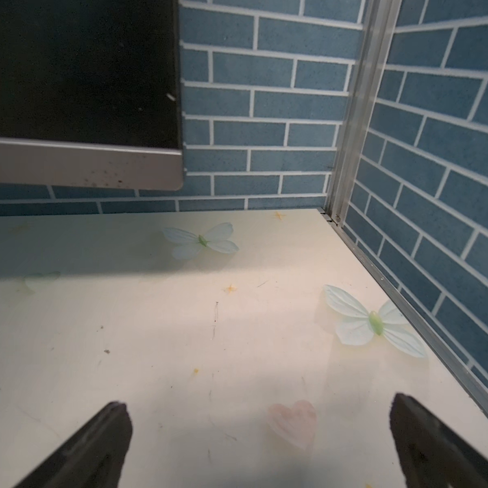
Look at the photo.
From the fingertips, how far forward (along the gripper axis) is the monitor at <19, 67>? 5.4 centimeters.
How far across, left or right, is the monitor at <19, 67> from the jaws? Left: 8.6 centimeters.
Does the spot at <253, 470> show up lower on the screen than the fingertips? Yes.
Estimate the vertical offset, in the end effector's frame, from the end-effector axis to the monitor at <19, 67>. Up: 9.9 centimeters.
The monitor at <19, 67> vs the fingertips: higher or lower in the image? Higher.
